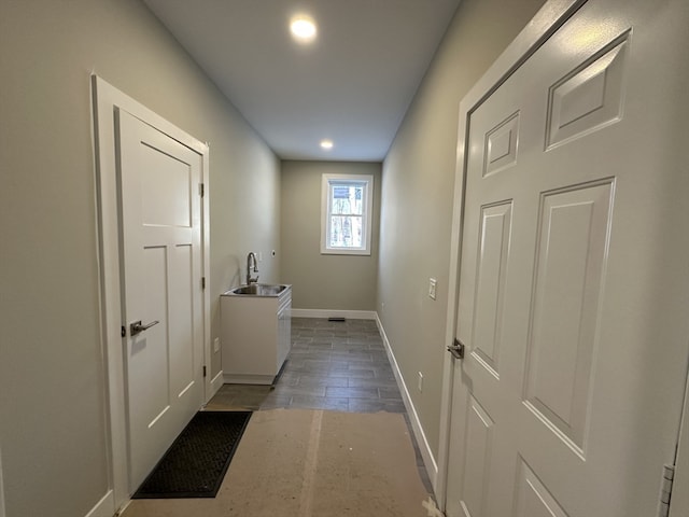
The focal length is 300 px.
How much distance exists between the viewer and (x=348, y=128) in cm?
346

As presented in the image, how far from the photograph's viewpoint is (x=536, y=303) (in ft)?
2.81

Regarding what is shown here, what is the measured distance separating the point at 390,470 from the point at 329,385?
3.70ft

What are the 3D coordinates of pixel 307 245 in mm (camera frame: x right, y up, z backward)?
(-663, 240, -5277)

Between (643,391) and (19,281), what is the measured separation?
1797mm

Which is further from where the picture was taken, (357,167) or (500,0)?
(357,167)

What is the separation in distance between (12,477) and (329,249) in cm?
444

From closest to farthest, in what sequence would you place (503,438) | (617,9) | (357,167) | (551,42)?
(617,9)
(551,42)
(503,438)
(357,167)

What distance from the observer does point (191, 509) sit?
5.07 ft

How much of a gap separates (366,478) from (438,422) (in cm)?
56

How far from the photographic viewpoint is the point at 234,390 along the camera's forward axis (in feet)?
9.09

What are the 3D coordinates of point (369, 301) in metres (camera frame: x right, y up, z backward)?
(0.45, -0.76, -5.27)

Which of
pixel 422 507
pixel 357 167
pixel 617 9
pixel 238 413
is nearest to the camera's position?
pixel 617 9

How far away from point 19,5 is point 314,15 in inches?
49.8

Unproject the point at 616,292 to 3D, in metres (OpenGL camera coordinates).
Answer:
(0.55, -0.07, -0.60)

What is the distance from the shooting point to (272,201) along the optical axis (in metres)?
4.61

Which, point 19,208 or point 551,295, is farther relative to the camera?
point 19,208

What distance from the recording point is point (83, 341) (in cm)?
133

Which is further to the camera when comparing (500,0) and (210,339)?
(210,339)

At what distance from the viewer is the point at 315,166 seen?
16.9ft

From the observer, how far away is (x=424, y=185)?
2180 mm

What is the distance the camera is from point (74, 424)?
1.29 meters

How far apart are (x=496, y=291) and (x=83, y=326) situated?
69.3 inches
